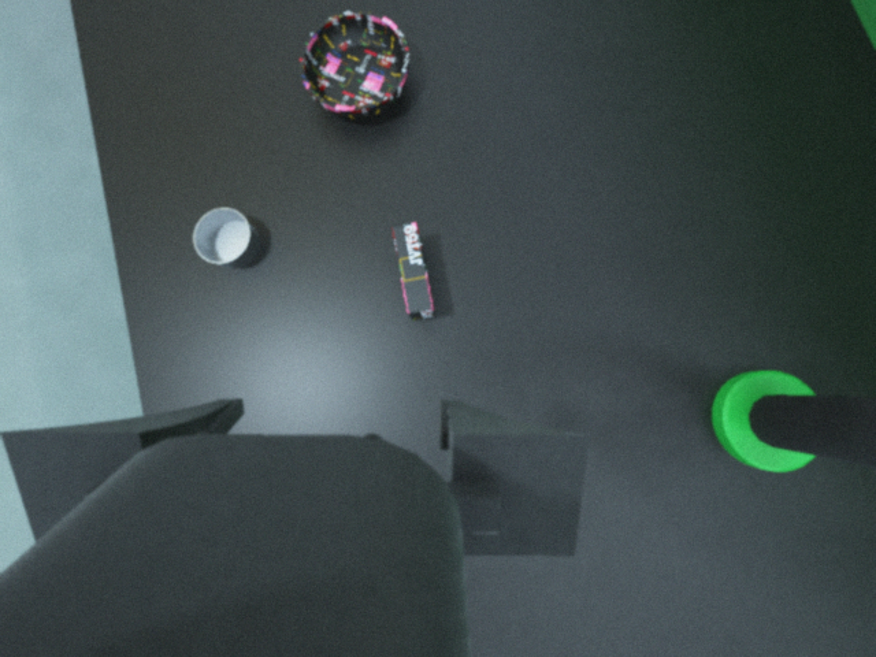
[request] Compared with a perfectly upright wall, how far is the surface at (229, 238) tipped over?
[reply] Approximately 90°
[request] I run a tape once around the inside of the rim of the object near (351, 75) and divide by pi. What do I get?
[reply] Approximately 106 millimeters
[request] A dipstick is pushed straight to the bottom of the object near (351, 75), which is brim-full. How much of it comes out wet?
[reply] Approximately 28 millimeters
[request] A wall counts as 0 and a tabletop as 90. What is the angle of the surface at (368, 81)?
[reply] Approximately 90°
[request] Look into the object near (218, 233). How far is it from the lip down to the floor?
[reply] Approximately 25 millimeters
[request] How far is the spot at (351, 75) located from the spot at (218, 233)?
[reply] Approximately 225 millimeters
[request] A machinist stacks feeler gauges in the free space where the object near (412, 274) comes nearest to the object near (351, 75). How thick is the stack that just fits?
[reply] Approximately 133 millimeters
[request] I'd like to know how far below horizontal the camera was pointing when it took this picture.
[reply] Approximately 81°
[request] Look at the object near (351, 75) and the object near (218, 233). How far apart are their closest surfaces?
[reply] Approximately 140 millimeters
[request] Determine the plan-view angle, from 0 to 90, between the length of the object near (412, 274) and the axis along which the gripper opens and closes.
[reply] Approximately 79°
